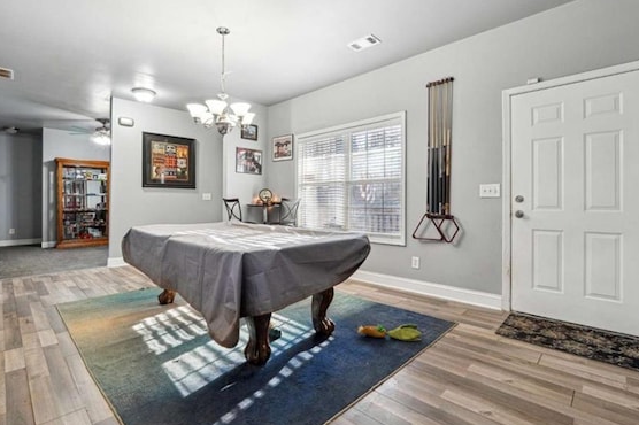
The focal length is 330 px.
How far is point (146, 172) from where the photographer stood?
4.99 meters

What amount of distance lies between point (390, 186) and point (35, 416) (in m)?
3.46

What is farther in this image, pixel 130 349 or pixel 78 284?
pixel 78 284

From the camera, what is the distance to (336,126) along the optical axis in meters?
4.37

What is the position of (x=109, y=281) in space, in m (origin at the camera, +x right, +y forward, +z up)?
(-2.57, 3.92, -0.85)

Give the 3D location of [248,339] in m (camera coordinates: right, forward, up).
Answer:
(-0.47, 2.16, -0.84)

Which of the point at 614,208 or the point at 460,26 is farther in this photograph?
the point at 460,26

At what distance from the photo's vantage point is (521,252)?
2.96 metres

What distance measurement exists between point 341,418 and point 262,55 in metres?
3.38

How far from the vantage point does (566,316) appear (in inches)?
108

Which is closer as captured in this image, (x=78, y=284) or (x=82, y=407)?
(x=82, y=407)

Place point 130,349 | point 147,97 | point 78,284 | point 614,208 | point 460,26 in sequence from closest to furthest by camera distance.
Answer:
point 130,349
point 614,208
point 460,26
point 78,284
point 147,97

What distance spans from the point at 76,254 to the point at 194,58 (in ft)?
15.7

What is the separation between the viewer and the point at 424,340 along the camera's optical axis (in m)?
2.36

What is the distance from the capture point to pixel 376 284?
12.9ft

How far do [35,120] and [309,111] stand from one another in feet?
18.3

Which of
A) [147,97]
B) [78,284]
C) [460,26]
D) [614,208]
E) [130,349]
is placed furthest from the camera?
[147,97]

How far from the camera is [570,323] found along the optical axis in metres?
2.72

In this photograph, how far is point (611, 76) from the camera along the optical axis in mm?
2535

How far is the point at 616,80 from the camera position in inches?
99.2

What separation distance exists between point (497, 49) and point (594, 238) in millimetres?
1820

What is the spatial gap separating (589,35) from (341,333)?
3.01 meters

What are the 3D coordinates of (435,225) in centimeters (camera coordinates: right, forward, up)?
(119, 345, -13)
